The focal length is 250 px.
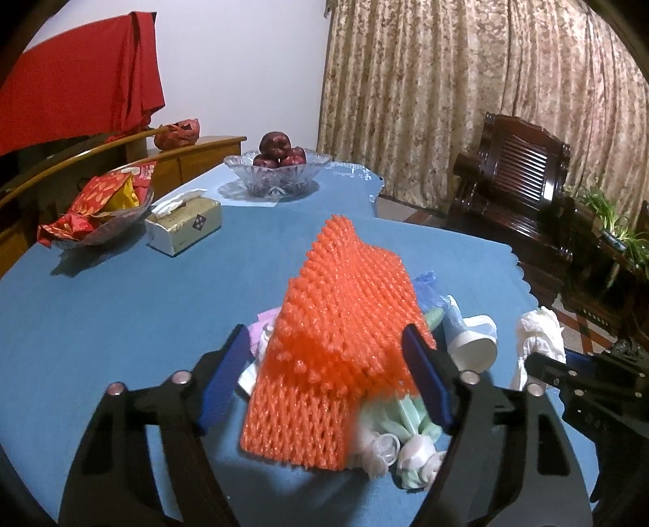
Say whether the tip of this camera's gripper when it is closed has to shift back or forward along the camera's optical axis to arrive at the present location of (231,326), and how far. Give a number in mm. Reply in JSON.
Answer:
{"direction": "forward", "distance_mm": 114}

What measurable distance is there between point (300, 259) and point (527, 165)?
1.771 meters

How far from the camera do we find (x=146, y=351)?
19.9cm

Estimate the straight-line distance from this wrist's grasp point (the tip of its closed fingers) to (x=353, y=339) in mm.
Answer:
16

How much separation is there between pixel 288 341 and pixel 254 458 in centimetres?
11.3

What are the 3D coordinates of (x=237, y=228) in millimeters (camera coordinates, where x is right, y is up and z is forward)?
(-159, 67, 418)

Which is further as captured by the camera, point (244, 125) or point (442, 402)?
point (244, 125)

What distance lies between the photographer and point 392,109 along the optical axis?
1792mm

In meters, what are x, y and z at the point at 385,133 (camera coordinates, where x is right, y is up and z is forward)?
(0.512, 1.171, 1.932)

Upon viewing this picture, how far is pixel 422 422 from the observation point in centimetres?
14.9

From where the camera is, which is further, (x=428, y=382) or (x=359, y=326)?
(x=359, y=326)

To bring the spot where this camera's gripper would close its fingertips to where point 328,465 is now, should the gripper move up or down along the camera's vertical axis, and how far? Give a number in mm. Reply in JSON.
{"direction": "down", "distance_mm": 84}

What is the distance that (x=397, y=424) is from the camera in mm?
151

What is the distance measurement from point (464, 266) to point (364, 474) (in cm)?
33.2

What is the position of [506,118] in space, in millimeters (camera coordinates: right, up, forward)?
(1265, 1042, 1180)

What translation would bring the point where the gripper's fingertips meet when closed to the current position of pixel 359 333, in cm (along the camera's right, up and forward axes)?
(1.7, 0.0, -0.2)

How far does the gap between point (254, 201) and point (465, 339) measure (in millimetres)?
505

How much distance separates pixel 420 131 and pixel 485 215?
1129mm

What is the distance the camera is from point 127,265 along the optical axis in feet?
1.026

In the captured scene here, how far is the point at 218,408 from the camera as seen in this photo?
0.226ft

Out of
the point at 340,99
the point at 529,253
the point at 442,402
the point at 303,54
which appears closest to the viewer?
the point at 442,402

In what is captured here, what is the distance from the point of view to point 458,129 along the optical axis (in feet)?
5.134

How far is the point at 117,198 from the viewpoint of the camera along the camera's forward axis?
1.127 ft

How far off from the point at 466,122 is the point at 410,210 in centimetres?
89.7

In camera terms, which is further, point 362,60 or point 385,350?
point 362,60

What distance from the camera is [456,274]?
1.123ft

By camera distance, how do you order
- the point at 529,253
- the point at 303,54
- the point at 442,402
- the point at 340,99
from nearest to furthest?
the point at 442,402 → the point at 529,253 → the point at 303,54 → the point at 340,99
